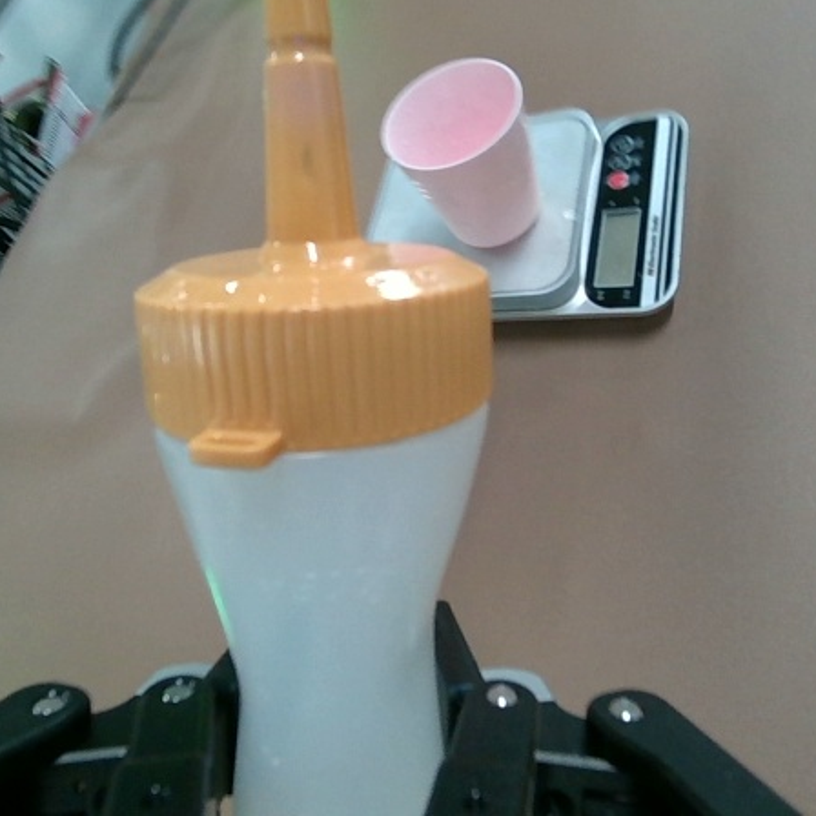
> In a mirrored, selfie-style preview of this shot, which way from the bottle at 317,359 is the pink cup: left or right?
Left
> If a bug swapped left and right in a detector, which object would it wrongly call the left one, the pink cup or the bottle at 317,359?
The pink cup
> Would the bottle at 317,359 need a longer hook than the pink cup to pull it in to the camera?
No
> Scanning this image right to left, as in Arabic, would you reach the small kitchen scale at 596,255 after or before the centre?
Before
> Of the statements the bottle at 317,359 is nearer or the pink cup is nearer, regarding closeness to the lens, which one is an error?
The pink cup is nearer
